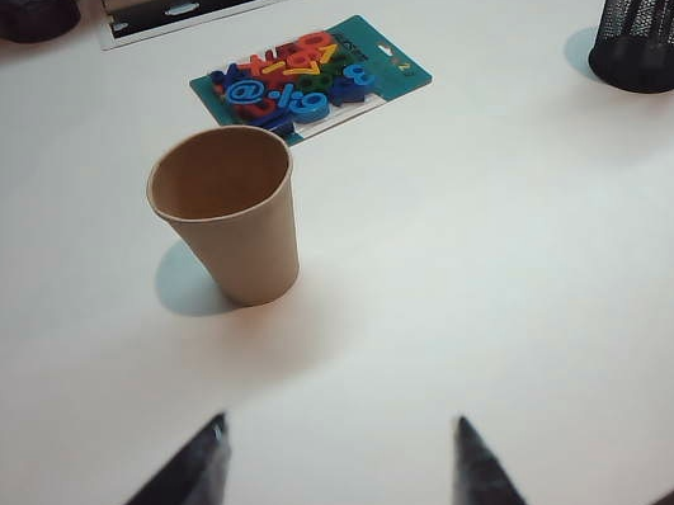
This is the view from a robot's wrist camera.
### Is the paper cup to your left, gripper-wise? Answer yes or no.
Yes.

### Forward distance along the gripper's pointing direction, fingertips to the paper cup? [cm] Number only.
24.9

